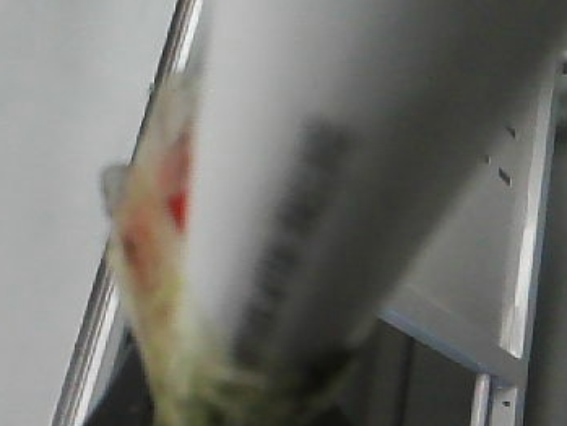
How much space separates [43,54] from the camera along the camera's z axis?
0.274 metres

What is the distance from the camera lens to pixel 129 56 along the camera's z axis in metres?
0.308

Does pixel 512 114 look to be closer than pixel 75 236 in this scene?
Yes

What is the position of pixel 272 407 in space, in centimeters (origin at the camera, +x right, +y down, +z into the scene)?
(-0.1, 1.6, 6.8)

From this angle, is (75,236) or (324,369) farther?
(75,236)

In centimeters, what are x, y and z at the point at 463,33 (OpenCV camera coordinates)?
(0.8, -0.8, 3.7)

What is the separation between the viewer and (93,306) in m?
0.292

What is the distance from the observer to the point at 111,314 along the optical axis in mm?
296

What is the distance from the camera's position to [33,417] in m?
0.272

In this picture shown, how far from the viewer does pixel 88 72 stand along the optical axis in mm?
291

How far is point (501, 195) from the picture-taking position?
64.9 centimetres

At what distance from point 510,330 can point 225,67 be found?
0.642 meters

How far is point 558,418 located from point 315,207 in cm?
99.0

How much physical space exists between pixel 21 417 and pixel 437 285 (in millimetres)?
339

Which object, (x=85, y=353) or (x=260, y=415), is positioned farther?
(x=85, y=353)

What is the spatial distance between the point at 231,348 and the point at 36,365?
22.8 cm

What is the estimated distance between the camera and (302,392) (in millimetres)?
66
